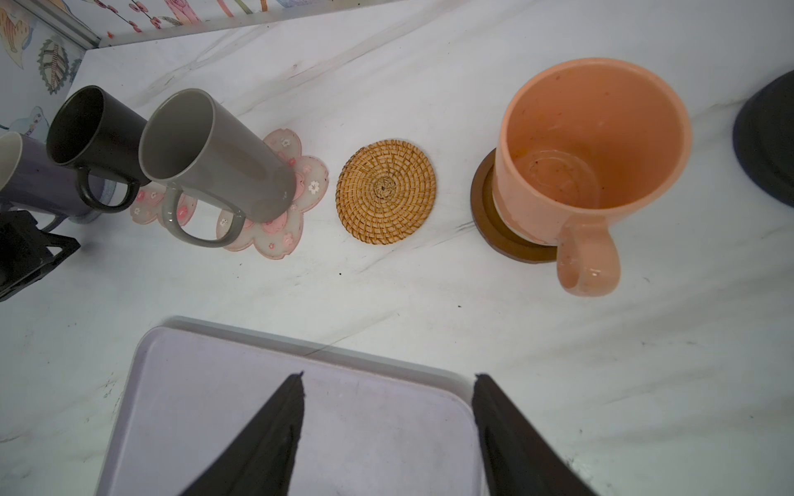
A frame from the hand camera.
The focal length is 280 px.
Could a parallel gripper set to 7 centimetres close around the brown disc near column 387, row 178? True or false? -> False.
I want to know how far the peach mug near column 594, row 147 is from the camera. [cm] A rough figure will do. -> 21 centimetres.
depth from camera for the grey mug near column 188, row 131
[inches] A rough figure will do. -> 10 inches.
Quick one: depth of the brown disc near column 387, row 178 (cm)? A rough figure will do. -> 29 centimetres.
